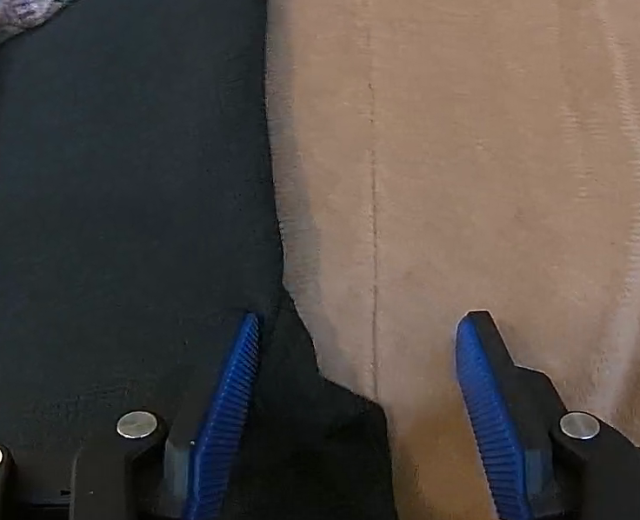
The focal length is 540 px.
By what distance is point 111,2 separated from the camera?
0.157 metres

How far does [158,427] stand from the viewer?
3.12 inches

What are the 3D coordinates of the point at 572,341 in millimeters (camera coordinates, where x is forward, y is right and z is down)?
(119, 60, 21)

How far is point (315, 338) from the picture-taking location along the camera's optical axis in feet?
0.438

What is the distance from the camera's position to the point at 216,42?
146 mm

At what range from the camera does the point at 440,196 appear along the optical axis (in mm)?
134

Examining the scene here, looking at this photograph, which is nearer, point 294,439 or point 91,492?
point 91,492

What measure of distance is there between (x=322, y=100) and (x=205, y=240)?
0.165 ft

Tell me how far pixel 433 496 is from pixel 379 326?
0.145 feet

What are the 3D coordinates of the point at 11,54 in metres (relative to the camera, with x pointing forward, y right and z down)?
(0.161, -0.111, -0.068)

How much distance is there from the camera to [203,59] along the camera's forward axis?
14.5 cm

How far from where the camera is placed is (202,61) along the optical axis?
0.145m

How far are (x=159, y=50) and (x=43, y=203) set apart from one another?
0.057 meters

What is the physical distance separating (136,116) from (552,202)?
0.115 metres

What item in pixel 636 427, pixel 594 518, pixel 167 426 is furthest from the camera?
pixel 636 427

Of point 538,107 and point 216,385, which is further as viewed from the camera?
point 538,107

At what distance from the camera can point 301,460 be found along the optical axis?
0.118 meters

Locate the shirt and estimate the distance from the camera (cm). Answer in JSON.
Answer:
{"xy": [86, 142], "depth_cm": 14.6}
